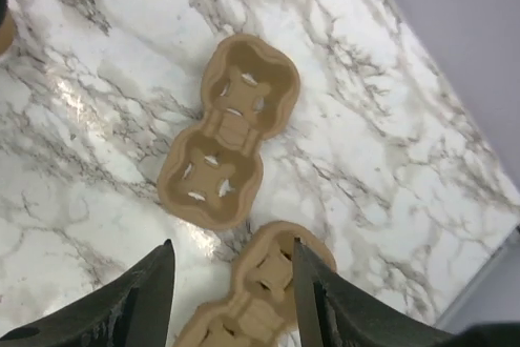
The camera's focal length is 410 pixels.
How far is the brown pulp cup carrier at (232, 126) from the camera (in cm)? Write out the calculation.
Real size: about 21.2 cm
Endpoints: (192, 221), (267, 45)
Apparent size = sqrt((267 - 192)^2 + (221 - 45)^2) = 191 px
Distance = focal length * real size / apparent size = 410 * 21.2 / 191 = 45.5 cm
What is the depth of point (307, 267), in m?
0.119
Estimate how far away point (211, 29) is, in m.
0.483
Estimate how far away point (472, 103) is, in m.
0.578
